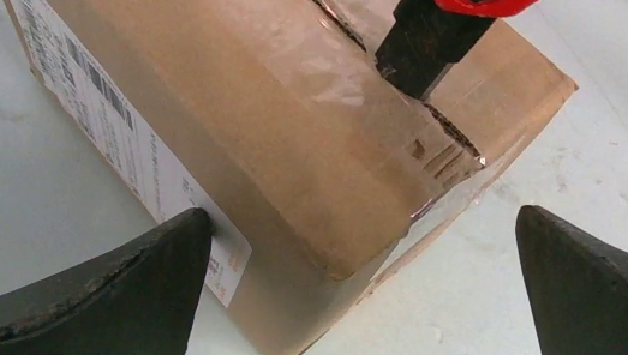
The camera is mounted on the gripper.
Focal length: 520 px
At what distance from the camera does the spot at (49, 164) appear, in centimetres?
about 23.2 cm
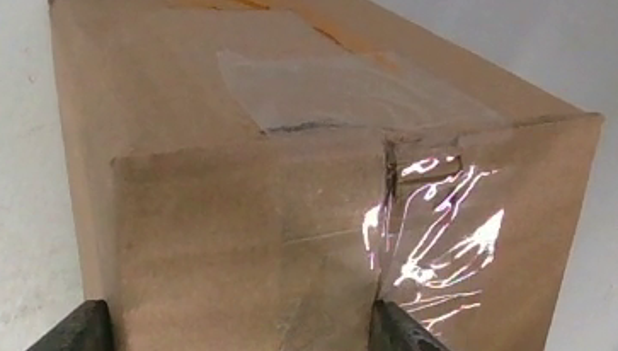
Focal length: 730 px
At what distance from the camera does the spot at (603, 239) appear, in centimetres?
about 37.0 cm
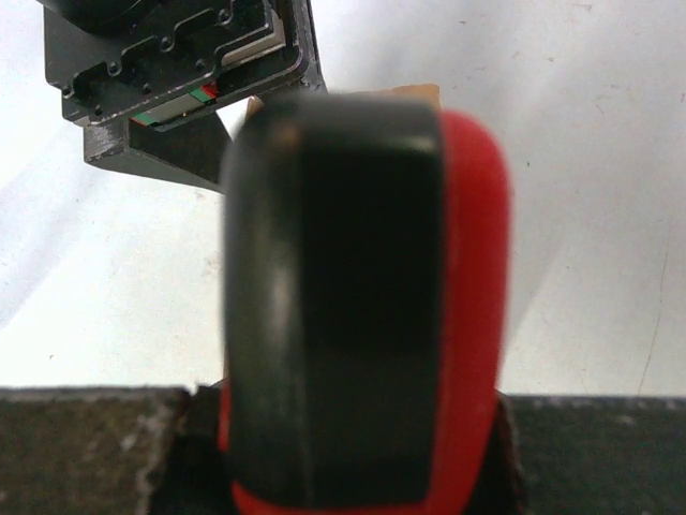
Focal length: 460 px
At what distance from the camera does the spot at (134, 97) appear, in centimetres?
about 14.4 cm
